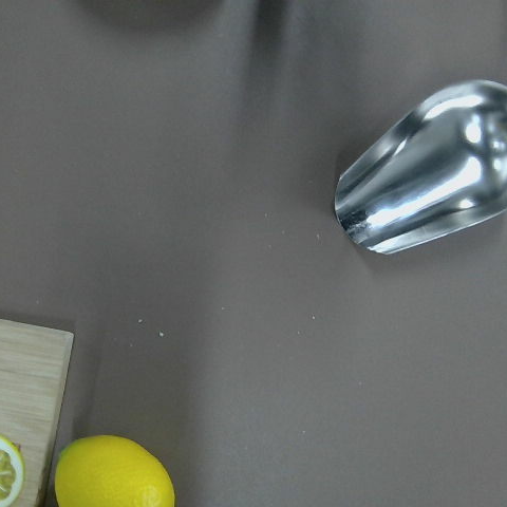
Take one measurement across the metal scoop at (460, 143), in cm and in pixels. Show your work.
Physical span ≈ 10.1 cm
Opposite edges: (439, 91), (491, 218)
Span in the image = √((491 − 439)² + (218 − 91)²) = 137 px
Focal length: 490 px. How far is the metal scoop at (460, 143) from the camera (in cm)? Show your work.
Distance from the camera = focal length × physical span / span in the image = 490 × 10.1 / 137 = 36.1 cm
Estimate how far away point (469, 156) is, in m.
0.360
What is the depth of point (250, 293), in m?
0.386
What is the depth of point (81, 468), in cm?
33.1
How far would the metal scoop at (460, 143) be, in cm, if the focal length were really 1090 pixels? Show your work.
Distance from the camera = focal length × physical span / span in the image = 1090 × 10.1 / 137 = 80.4 cm
